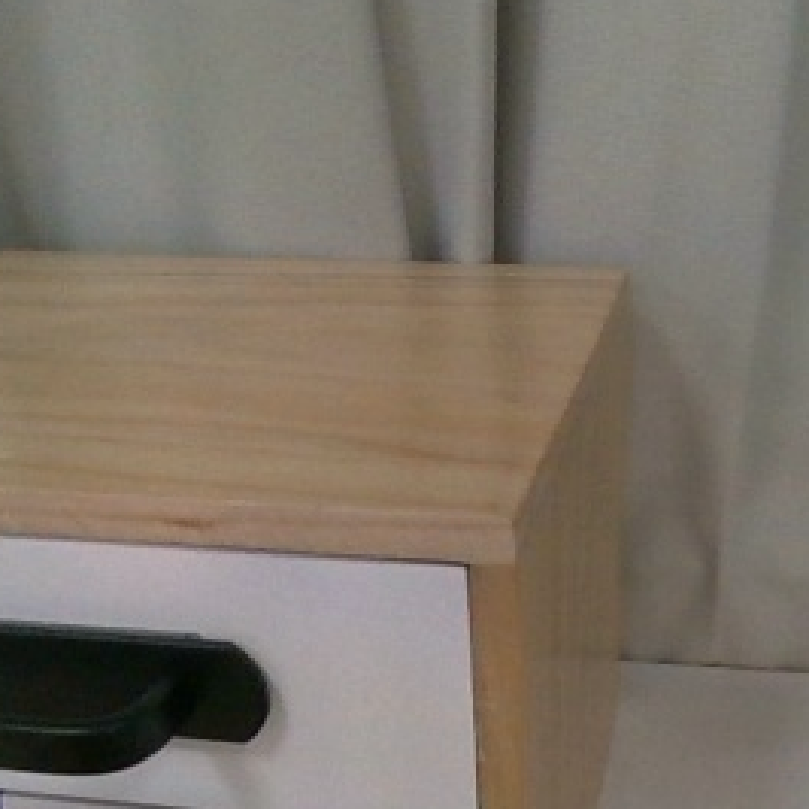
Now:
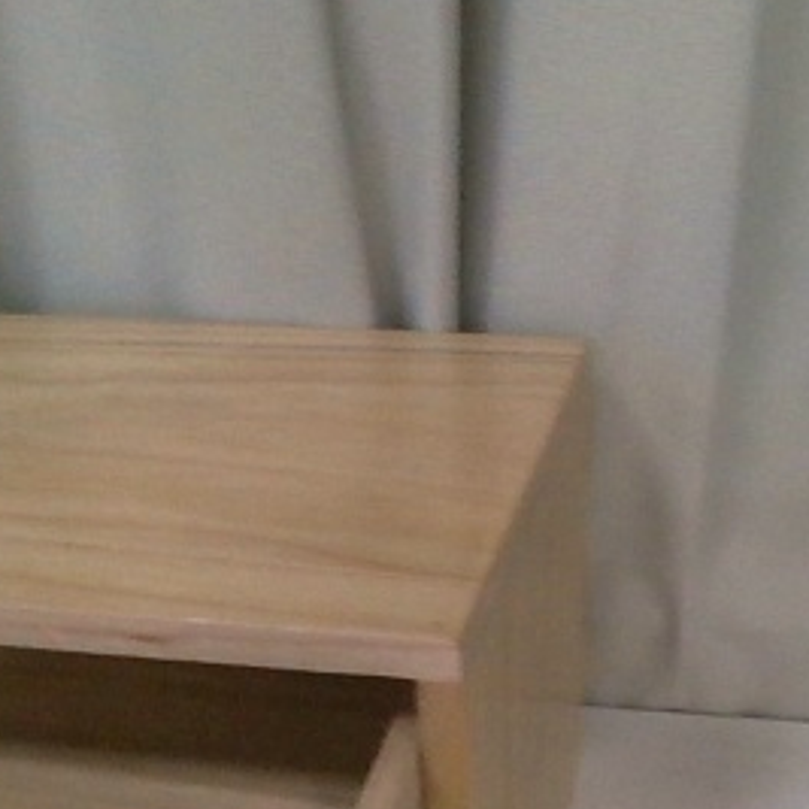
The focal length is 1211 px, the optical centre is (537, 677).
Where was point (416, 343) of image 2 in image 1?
[454, 272]
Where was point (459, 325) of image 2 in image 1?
[496, 258]
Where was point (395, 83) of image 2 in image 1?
[431, 2]
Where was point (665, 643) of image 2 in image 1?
[702, 593]
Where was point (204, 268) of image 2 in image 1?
[234, 202]
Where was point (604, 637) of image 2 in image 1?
[640, 587]
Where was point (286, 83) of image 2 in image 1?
[319, 4]
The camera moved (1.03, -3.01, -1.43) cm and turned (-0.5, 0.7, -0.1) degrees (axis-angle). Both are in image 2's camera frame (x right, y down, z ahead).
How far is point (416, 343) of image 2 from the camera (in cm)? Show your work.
Same point in image 1: (454, 272)
Lens distortion: small
Corrected for the turn = (454, 272) rotated by (0.5, -0.7, 0.1) degrees = (440, 260)
Parallax in y = 260 - 343 = -83 px
Pixels from centre = 260 - 677 = -417 px
Depth = (focal length * move down - pixels from centre * move ahead) / parallax = (1211 * (-3.01) - (-417) * (-1.43)) / (-83) = (-3645.11 - 596.31) / (-83) = -4241.42 / (-83) = 51.1 cm
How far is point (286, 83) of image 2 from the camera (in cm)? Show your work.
Same point in image 1: (319, 4)
Lens distortion: too large to triangulate
Estimated depth ~ 47.5 cm
